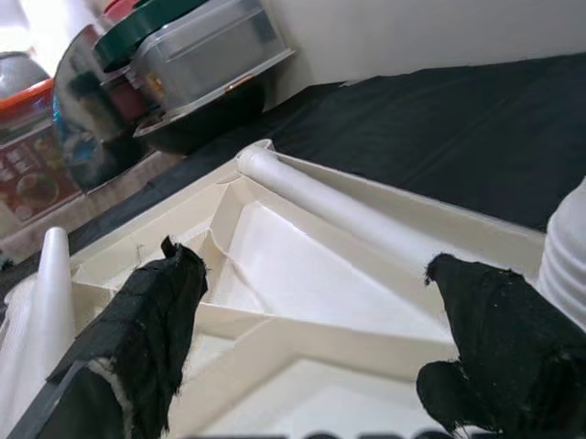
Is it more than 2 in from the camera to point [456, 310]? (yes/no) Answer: Yes
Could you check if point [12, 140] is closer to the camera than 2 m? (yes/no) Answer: Yes
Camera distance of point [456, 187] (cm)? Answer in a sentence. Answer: From the lens, point [456, 187] is about 28.7 cm away.
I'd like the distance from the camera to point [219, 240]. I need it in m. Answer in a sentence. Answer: The estimated depth of point [219, 240] from the camera is 0.345 m.
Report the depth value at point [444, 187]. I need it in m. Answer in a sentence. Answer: The depth of point [444, 187] is 0.294 m.
